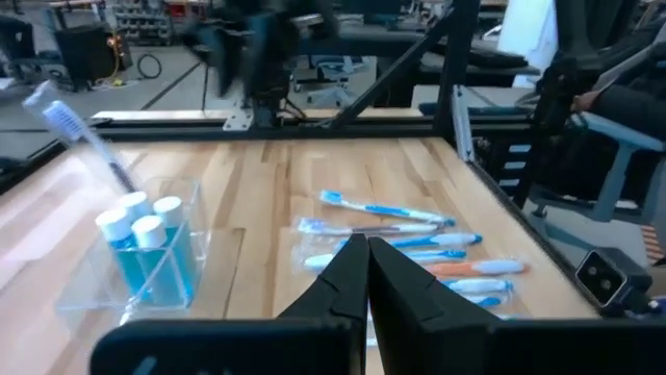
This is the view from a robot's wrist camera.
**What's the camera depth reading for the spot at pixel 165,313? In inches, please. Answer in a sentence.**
The spot at pixel 165,313 sits about 13.5 inches away.

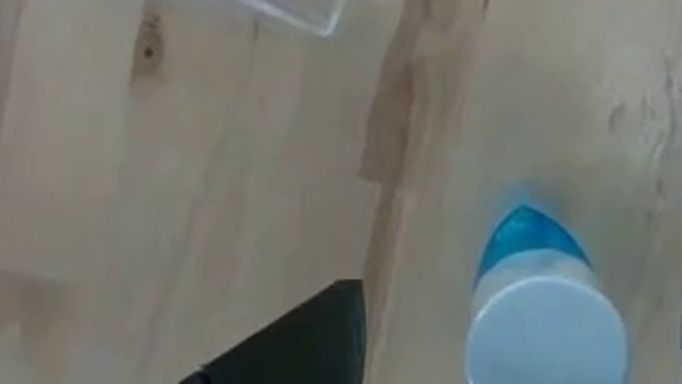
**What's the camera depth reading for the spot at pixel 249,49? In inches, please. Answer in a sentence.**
The spot at pixel 249,49 sits about 8.4 inches away.

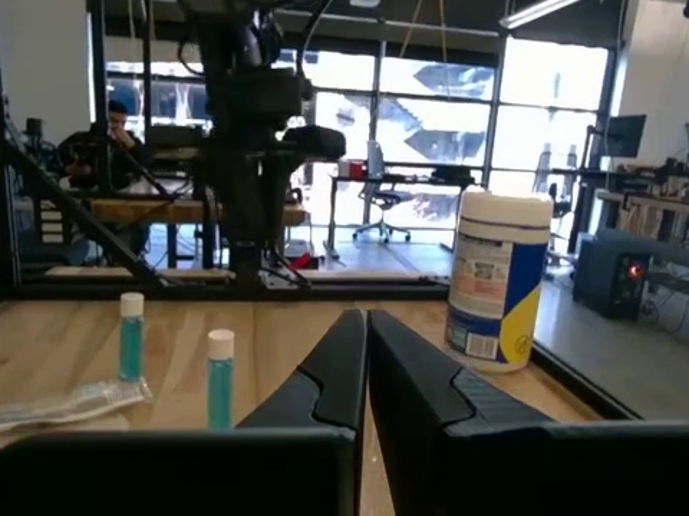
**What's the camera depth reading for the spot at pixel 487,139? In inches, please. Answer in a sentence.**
The spot at pixel 487,139 sits about 190.1 inches away.

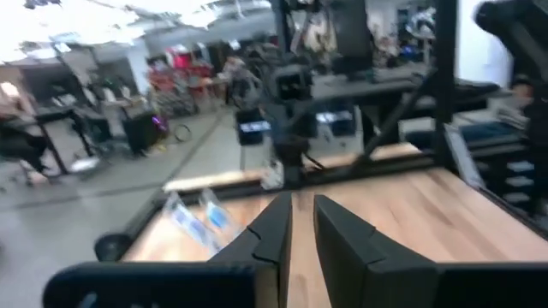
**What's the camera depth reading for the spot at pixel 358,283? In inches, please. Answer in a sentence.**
The spot at pixel 358,283 sits about 2.5 inches away.

